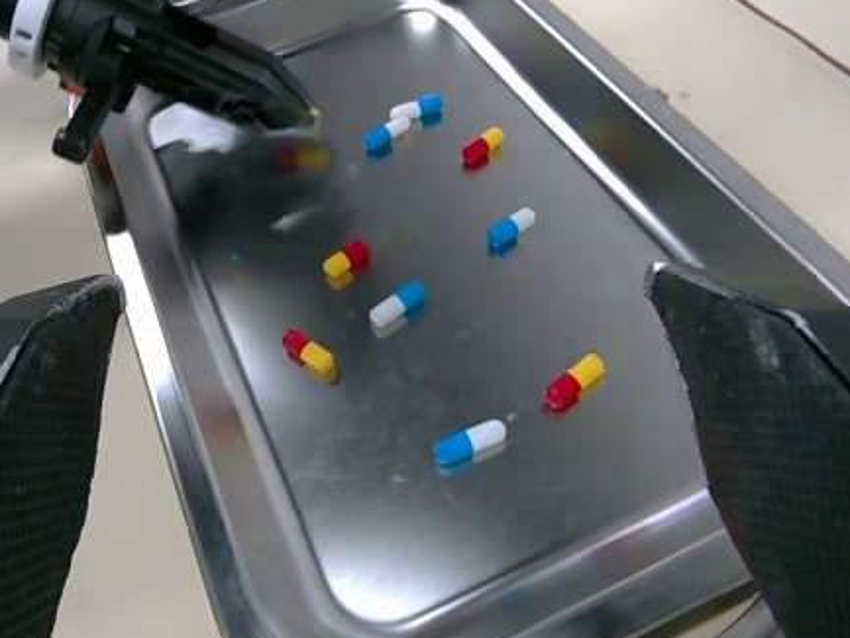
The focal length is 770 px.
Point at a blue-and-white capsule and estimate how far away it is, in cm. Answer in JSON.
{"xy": [474, 440], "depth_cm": 23.2}
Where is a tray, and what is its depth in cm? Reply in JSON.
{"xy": [381, 582], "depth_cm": 21.2}
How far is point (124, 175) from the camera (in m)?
0.313
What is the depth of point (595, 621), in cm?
18.2
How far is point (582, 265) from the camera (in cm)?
27.0
